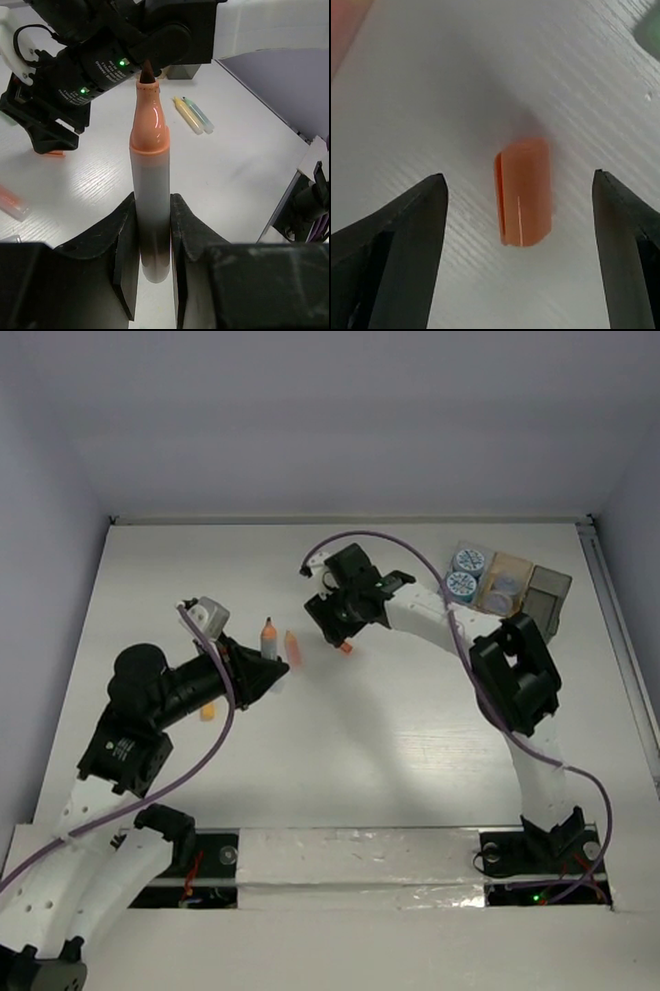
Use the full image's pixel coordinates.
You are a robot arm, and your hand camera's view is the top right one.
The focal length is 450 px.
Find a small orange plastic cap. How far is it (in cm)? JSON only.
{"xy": [521, 190], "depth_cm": 17.2}
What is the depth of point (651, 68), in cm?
17.8
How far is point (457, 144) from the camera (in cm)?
18.5
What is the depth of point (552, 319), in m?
0.205
